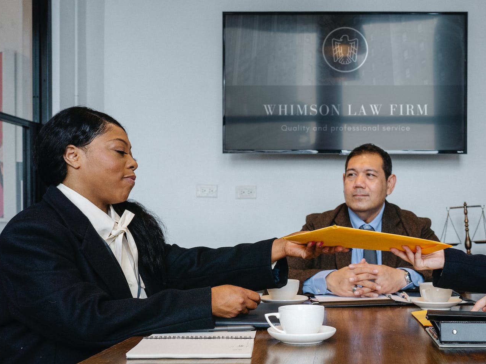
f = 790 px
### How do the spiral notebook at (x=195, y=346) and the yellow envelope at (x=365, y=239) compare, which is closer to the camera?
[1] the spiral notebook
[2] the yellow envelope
1

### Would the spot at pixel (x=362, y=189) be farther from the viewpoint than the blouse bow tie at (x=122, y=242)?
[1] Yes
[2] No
1

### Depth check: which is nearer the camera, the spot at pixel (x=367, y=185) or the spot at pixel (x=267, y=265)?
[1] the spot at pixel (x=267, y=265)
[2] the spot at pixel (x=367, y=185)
1

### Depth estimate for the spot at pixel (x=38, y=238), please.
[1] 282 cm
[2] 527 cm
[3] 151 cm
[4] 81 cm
3

